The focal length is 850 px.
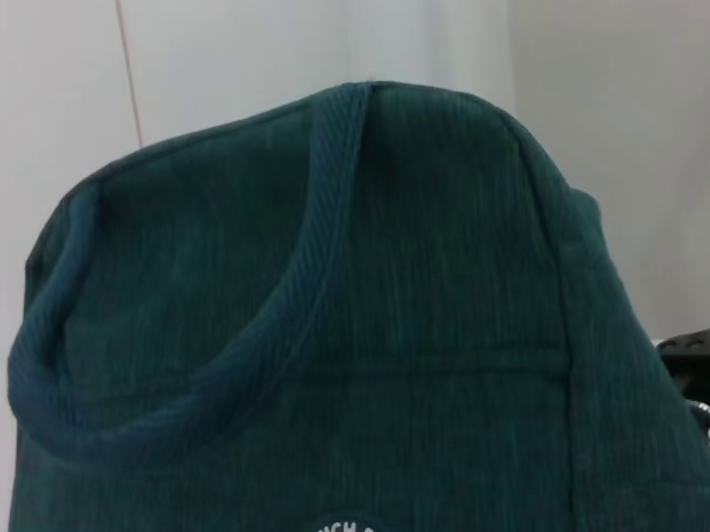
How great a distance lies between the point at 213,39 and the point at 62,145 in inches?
7.76

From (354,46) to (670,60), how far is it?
818 millimetres

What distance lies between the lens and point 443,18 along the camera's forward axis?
3.957ft

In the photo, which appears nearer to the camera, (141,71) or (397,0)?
(141,71)

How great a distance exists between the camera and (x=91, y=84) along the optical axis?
1.829ft

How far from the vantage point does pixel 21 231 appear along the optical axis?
501mm

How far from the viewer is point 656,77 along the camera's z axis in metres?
1.518

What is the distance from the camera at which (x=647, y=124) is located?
153.5cm

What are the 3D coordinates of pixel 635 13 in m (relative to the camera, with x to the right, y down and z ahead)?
(0.500, -0.453, 1.512)

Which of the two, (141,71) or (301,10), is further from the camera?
(301,10)

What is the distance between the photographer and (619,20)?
1.522 meters

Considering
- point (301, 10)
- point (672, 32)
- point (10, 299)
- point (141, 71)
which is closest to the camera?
point (10, 299)

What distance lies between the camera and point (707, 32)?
4.857ft

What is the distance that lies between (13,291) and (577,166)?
1.267 metres

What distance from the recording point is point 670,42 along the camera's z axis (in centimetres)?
150.2

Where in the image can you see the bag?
(359, 372)

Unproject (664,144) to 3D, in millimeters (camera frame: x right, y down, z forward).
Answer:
(560, -220, 1531)

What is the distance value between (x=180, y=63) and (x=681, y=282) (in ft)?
3.888
